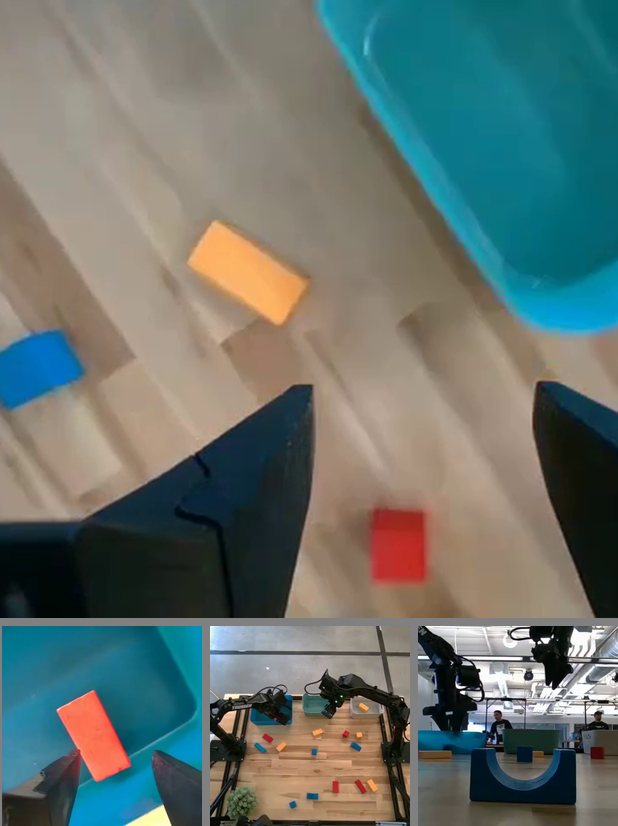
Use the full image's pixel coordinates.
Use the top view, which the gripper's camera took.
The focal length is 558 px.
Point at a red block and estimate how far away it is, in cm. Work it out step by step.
Pixel: (399, 544)
Endpoints: (369, 546), (428, 546)
Size in pixels = 428 - 369 = 59 px
Physical size ≈ 3.2 cm
Depth = focal length · physical size / size in pixels = 558 · 3.2 / 59 = 30.3 cm
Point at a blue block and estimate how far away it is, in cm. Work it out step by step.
Pixel: (35, 368)
Endpoints: (17, 340), (45, 394)
Size in pixels = √((45 - 17)² + (394 - 340)²) = 61 px
Physical size ≈ 3.2 cm
Depth = focal length · physical size / size in pixels = 558 · 3.2 / 61 = 29.3 cm
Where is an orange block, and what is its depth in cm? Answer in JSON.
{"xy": [248, 271], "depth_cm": 30.1}
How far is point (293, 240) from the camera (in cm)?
31.5
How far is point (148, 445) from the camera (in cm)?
32.5
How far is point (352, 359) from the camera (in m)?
0.322
